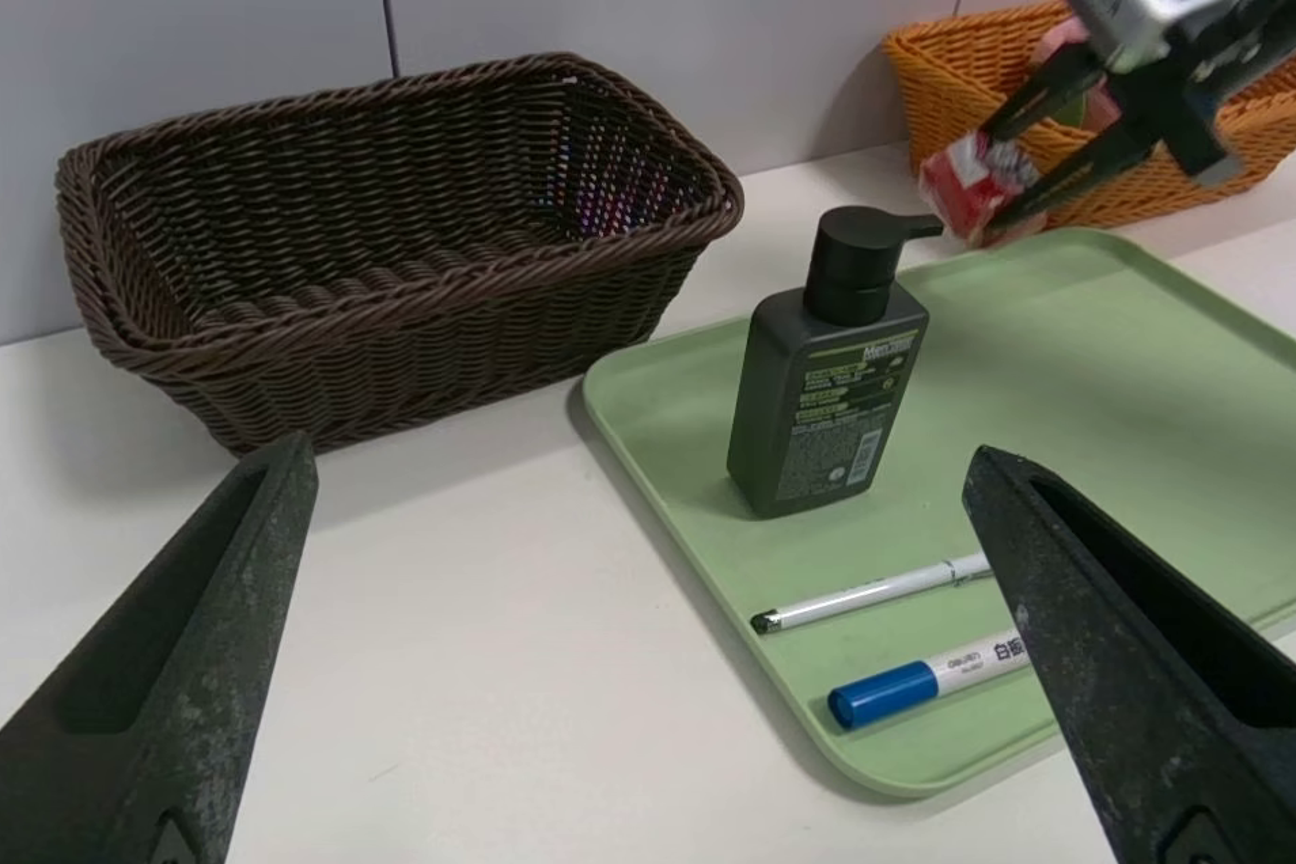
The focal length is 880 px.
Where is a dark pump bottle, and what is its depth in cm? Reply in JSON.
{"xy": [834, 334], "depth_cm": 32.9}
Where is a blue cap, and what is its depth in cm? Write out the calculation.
Position in the image: (882, 694)
Edge pixels: (832, 712), (935, 678)
Apparent span = √((935 - 832)² + (712 - 678)²) = 108 px
Actual span ≈ 4.1 cm
Depth = focal length · actual span / apparent span = 880 · 4.1 / 108 = 33.4 cm
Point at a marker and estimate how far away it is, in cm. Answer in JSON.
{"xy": [961, 568], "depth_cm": 37.1}
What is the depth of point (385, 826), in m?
0.305
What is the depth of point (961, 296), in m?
0.517
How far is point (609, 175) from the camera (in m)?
0.501
